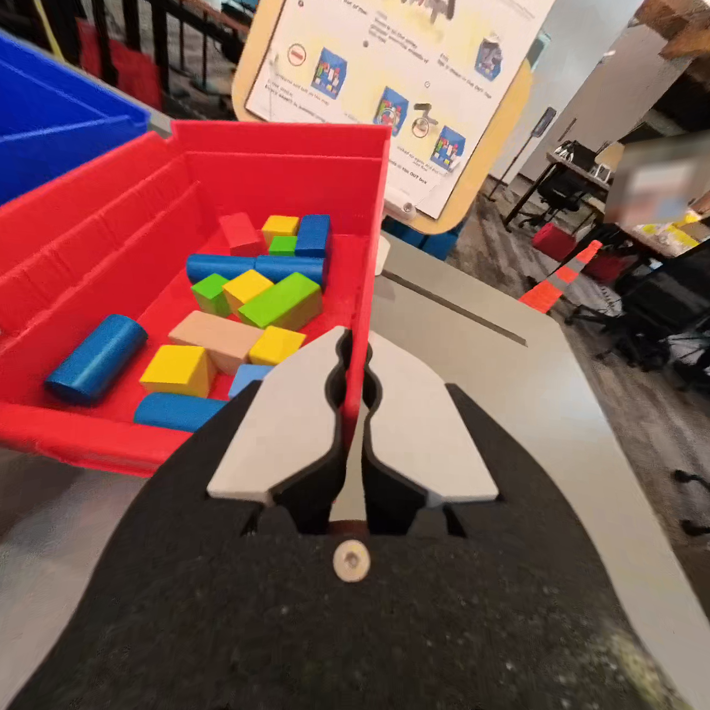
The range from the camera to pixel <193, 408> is 17.1 cm.
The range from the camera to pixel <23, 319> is 17.4 cm.
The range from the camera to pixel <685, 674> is 27.2 cm.
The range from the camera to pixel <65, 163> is 27.3 cm.
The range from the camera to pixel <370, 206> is 31.0 cm.
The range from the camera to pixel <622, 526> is 36.3 cm.
